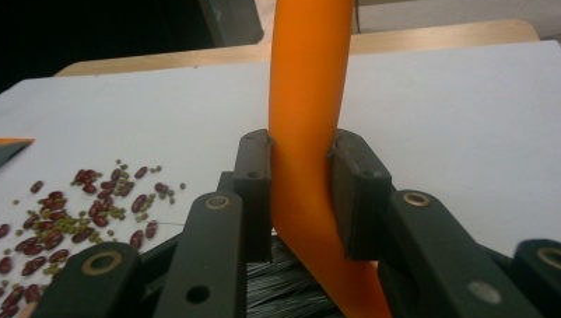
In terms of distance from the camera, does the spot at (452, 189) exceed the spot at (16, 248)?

no

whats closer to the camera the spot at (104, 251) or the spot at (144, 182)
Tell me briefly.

The spot at (104, 251) is nearer the lens.

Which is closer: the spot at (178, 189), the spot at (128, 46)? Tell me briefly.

The spot at (178, 189) is nearer the lens.

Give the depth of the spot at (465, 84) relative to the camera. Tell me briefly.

That's 267 millimeters.

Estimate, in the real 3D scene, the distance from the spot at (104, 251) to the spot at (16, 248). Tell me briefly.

My estimate is 260 millimeters.

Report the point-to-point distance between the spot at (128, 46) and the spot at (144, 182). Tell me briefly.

1257 millimeters or so.

